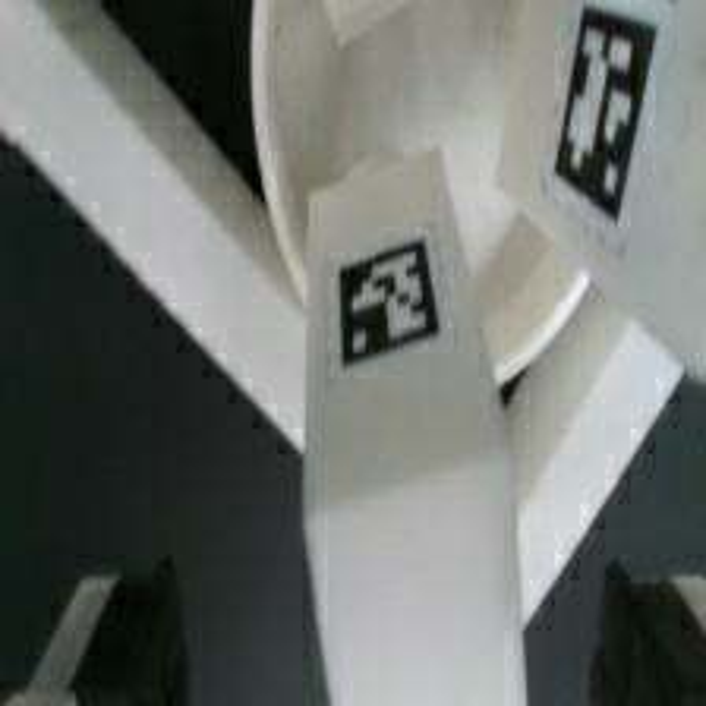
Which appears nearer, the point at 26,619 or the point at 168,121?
the point at 168,121

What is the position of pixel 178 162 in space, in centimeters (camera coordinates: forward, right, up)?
(13.6, -4.9, 2.8)

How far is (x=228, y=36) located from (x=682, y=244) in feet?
0.406

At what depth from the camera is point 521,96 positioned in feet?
0.435

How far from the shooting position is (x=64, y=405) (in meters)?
0.178

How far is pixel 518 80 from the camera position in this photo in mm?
135

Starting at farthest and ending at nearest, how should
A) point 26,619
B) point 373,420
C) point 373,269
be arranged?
point 26,619, point 373,269, point 373,420

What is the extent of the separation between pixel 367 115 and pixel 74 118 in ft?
0.264

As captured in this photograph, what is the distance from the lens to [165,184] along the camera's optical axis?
0.438 feet

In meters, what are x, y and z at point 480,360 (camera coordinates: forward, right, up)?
(0.097, 0.024, -0.001)

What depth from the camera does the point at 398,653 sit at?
3.63 inches

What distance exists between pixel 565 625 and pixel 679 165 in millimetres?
150

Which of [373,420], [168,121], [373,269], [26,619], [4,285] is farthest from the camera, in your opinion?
[26,619]

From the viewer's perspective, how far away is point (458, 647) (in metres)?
0.092

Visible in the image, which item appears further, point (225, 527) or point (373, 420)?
point (225, 527)

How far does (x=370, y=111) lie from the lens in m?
0.154

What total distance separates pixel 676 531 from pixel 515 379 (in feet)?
0.275

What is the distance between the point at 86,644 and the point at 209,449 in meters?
0.114

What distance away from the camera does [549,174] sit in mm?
120

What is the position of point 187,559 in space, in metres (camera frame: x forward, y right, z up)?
(0.195, -0.066, -0.047)

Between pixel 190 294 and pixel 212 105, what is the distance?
38 mm

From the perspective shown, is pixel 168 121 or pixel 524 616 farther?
pixel 524 616

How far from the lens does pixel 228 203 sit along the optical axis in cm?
14.5
